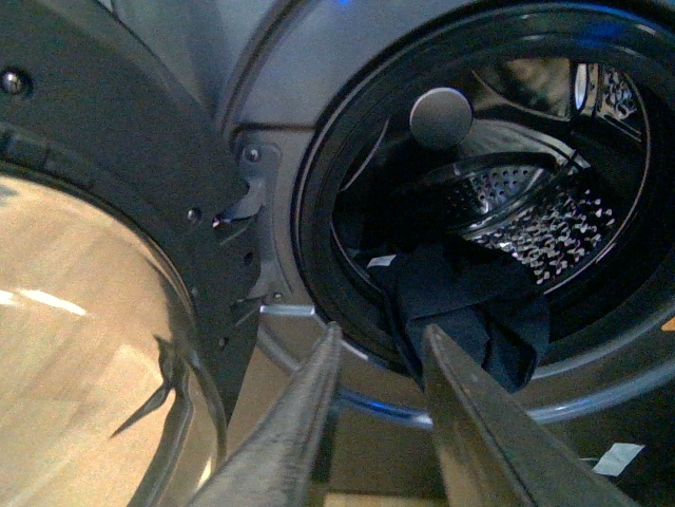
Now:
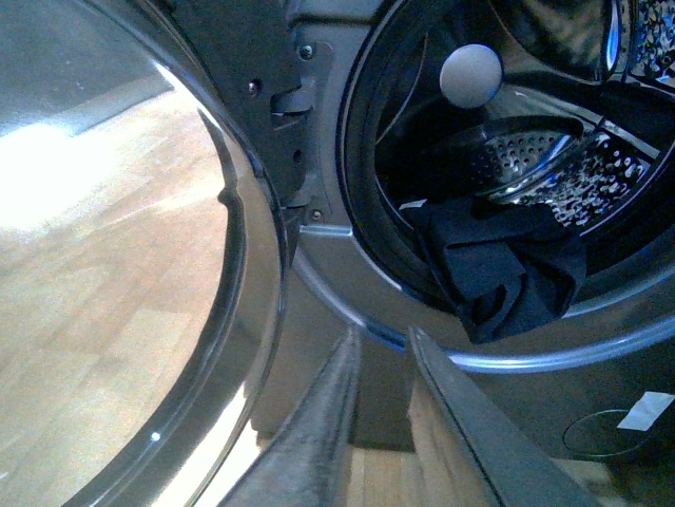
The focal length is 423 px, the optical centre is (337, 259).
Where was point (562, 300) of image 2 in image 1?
[525, 369]
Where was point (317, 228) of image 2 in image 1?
[279, 308]
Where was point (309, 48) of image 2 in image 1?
[255, 152]
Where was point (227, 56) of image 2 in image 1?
[158, 202]
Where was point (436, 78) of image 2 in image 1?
[407, 119]
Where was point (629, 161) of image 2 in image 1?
[599, 201]
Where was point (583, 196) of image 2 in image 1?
[556, 234]
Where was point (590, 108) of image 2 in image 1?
[562, 140]
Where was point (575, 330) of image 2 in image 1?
[541, 390]
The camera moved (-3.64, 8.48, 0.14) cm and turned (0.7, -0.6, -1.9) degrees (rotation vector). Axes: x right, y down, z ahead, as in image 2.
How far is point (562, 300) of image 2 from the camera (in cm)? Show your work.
Same point in image 1: (525, 369)
Lens distortion: small
Corrected for the turn = (525, 369) rotated by (-0.7, 0.6, 1.9) degrees = (527, 381)
Disparity in y = 381 - 300 = 81 px
Pixels from centre = 381 - 259 = 122 px
Depth = (focal length × move down - pixels from centre × move ahead) / disparity = (423 × 8.48 - 122 × 0.14) / 81 = (3587.04 - 17.08) / 81 = 3569.96 / 81 = 44.1 cm
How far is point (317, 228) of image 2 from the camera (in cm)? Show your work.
Same point in image 1: (279, 308)
Lens distortion: small
Corrected for the turn = (279, 308) rotated by (-0.7, 0.6, 1.9) degrees = (282, 311)
Disparity in y = 311 - 228 = 83 px
Pixels from centre = 311 - 259 = 52 px
Depth = (focal length × move down - pixels from centre × move ahead) / disparity = (423 × 8.48 - 52 × 0.14) / 83 = (3587.04 - 7.28) / 83 = 3579.76 / 83 = 43.1 cm
